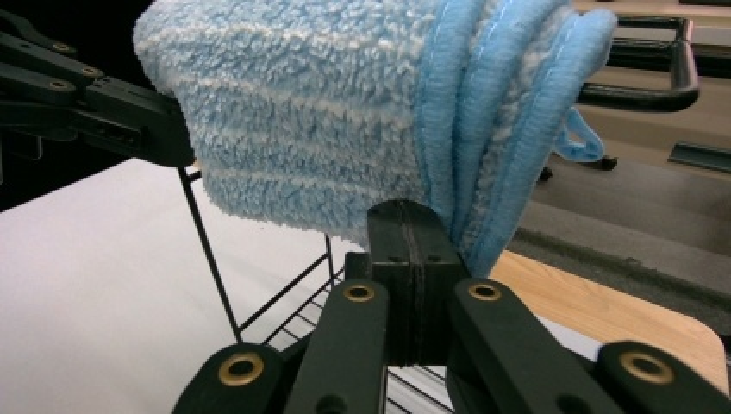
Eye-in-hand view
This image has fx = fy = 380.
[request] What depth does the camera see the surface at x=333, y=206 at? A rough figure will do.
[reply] around 0.13 metres
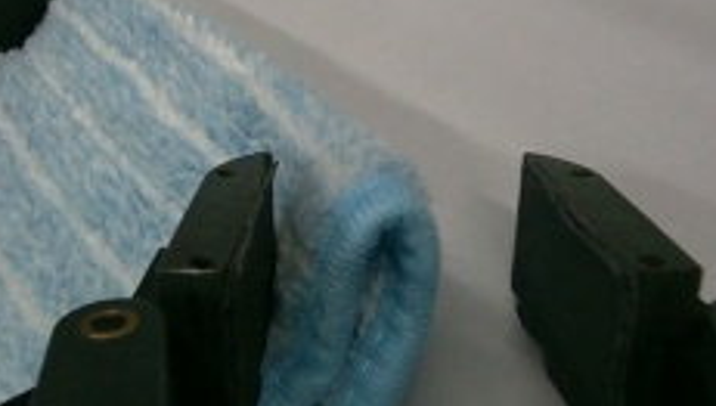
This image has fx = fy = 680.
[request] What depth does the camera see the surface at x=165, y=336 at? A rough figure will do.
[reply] around 0.06 metres
